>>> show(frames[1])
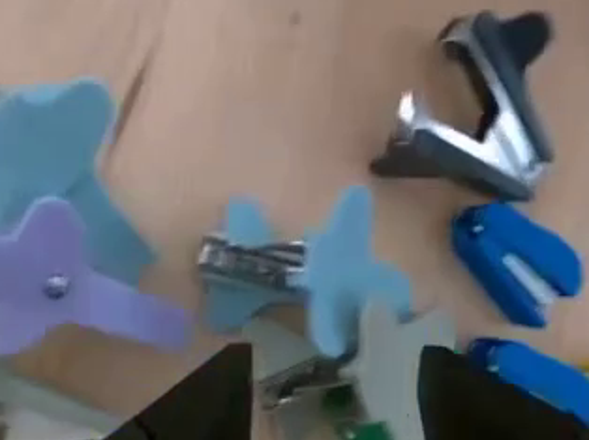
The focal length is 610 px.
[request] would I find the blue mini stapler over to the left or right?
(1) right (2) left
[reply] (1)
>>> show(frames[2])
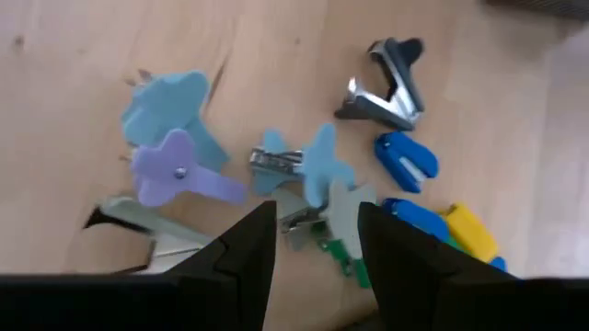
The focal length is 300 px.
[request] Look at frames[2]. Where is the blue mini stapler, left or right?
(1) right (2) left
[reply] (1)
